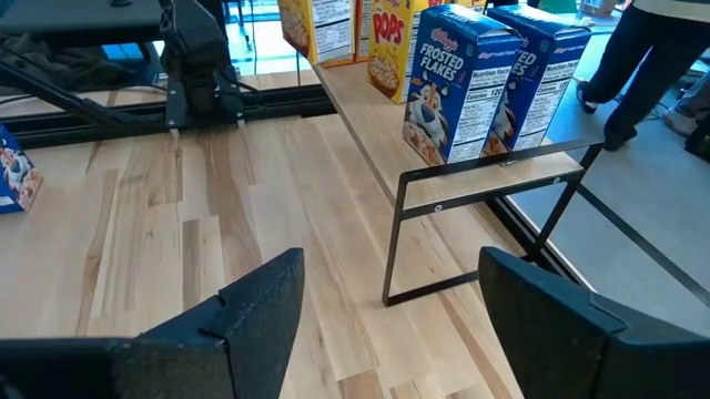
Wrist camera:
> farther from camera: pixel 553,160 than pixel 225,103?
no
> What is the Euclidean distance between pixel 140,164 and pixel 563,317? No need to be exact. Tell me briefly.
Between pixel 140,164 and pixel 563,317, the distance is 61 centimetres.
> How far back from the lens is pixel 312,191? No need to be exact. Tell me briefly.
The z-distance from the camera to pixel 312,191 is 52 centimetres.
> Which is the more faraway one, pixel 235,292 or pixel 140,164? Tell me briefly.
Checking pixel 235,292 against pixel 140,164, the farther from the camera turns out to be pixel 140,164.
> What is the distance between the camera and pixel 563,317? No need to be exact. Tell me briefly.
The distance between the lens and pixel 563,317 is 7 centimetres.
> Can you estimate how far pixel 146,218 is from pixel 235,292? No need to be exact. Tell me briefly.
The distance from pixel 235,292 to pixel 146,218 is 46 centimetres.
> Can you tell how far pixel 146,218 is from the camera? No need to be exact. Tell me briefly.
From the lens, pixel 146,218 is about 46 centimetres away.
